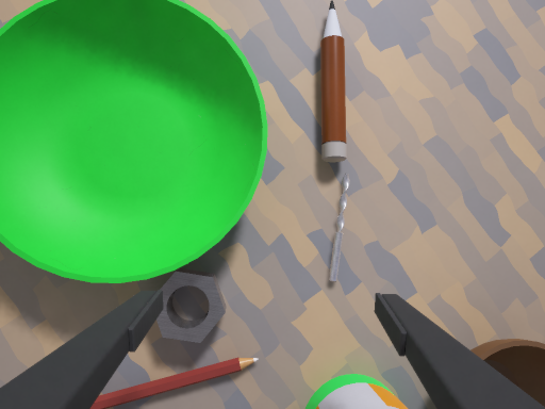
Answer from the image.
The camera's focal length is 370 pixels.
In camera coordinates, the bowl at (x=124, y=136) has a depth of 23.7 centimetres.
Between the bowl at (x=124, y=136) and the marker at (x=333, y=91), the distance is 13.9 centimetres.
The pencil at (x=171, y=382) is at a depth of 22.4 centimetres.
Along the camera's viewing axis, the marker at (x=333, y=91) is 24.1 centimetres out.
